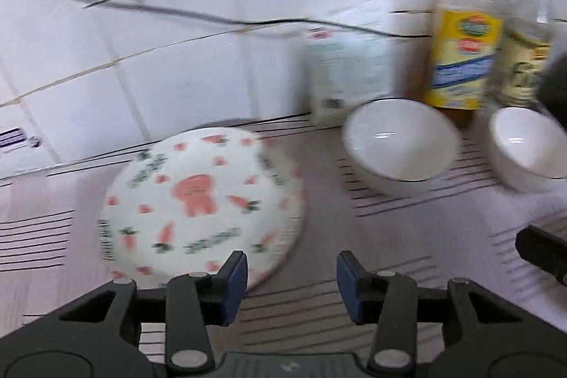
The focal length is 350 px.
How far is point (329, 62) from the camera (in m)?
0.368
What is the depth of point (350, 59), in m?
0.366
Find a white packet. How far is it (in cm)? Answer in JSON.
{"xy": [349, 64], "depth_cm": 37.0}
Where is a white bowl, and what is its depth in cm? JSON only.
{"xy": [401, 143], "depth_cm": 38.4}
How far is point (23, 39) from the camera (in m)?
0.292
